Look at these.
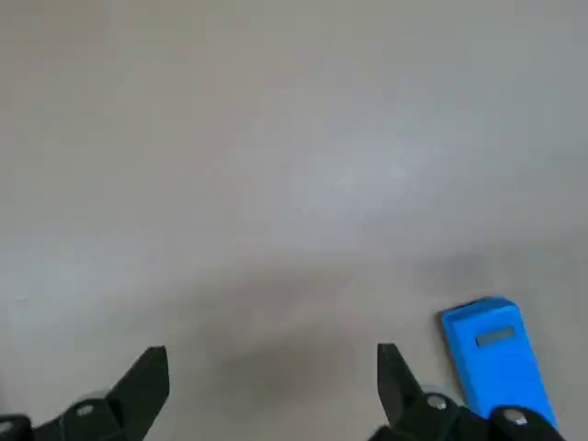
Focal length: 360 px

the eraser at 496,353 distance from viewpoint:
10.8 inches
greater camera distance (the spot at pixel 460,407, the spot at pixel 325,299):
The spot at pixel 325,299
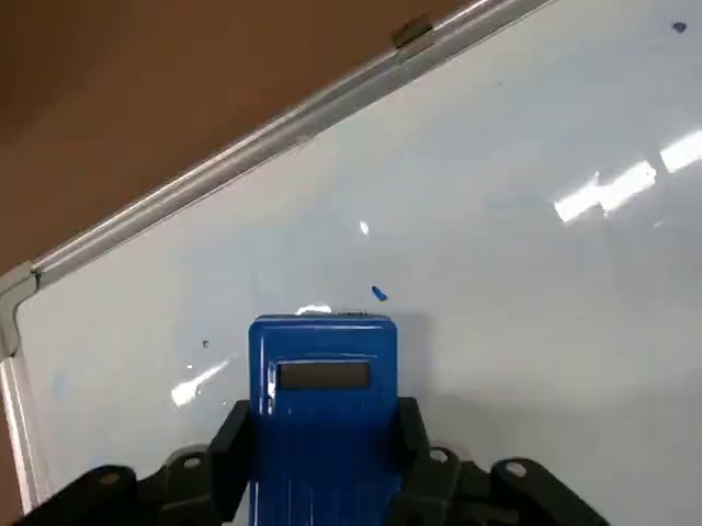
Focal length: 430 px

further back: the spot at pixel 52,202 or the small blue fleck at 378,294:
The spot at pixel 52,202
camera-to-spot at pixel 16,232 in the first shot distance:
12.9 inches
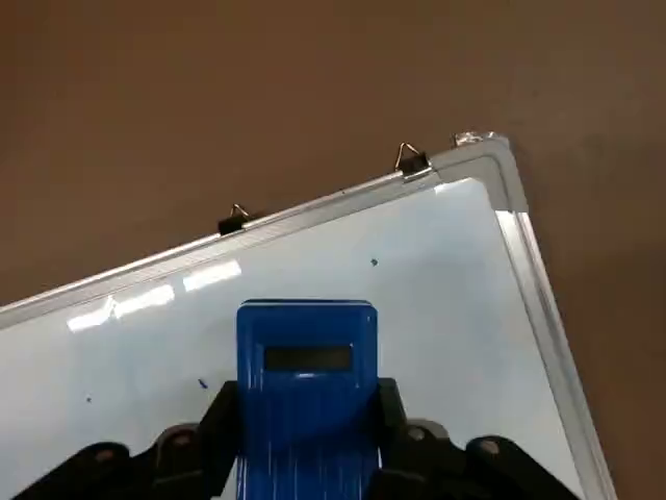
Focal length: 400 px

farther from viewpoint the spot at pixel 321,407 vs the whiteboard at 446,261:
The whiteboard at 446,261
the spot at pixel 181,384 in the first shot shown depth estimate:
12.5 inches
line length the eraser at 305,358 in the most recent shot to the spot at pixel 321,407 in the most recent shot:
0.7 inches
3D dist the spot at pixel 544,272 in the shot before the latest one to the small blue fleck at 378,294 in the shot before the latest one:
2.5 inches
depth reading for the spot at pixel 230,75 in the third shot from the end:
12.5 inches
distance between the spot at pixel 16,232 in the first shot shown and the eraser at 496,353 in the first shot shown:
16.8 inches
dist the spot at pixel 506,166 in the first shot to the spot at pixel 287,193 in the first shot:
7.5 inches
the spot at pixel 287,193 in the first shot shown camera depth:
12.4 inches
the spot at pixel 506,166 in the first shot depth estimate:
12.0 inches
